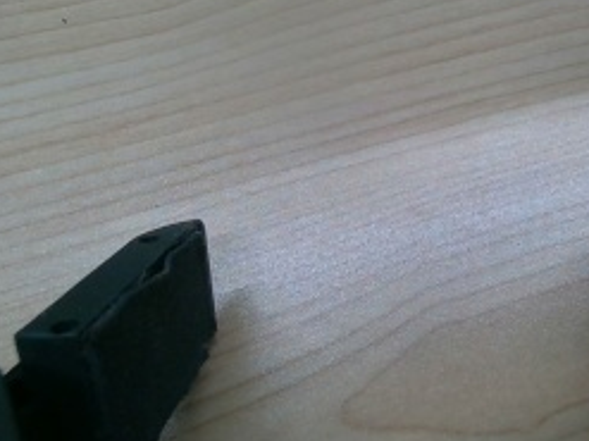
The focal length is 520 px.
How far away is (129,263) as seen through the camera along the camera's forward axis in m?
0.077

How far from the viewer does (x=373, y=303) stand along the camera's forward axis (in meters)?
0.103

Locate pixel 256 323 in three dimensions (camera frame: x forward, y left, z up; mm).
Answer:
(105, 7, -20)

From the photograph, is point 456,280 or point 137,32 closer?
point 456,280

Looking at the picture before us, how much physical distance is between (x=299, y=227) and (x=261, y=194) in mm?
12

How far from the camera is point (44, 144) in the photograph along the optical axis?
133 millimetres

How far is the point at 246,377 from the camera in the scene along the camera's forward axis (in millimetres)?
100

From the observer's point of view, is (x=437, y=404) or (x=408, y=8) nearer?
(x=437, y=404)

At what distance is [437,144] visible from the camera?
118 mm

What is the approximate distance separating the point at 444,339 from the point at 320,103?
0.064 metres

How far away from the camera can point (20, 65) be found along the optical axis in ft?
0.480

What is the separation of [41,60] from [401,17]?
96 millimetres

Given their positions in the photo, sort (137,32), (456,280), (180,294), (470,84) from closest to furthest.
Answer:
(180,294) → (456,280) → (470,84) → (137,32)

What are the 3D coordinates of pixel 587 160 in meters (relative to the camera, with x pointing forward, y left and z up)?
(0.111, -0.068, 0.014)

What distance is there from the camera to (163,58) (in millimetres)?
142

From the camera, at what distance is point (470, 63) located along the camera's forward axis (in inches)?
5.05

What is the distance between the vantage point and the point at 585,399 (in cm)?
8.8

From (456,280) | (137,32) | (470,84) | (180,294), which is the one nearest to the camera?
(180,294)

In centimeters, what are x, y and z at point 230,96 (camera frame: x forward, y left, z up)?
(13.3, 1.5, 3.1)

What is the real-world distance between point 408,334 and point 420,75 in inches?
2.64

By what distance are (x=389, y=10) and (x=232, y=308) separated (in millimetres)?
91

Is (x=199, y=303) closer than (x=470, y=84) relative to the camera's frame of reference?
Yes

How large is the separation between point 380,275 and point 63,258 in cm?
6.7
